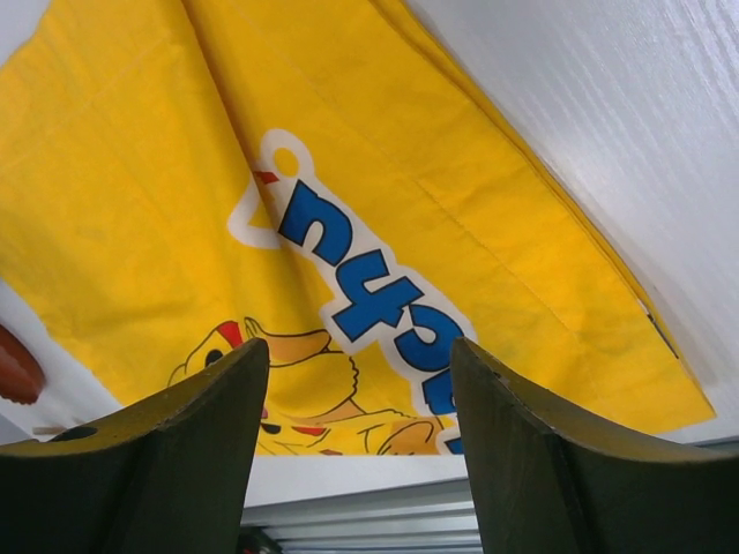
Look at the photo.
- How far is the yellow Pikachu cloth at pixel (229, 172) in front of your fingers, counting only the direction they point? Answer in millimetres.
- 119 mm
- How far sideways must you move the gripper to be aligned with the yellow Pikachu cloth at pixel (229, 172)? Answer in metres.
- 0.071 m left
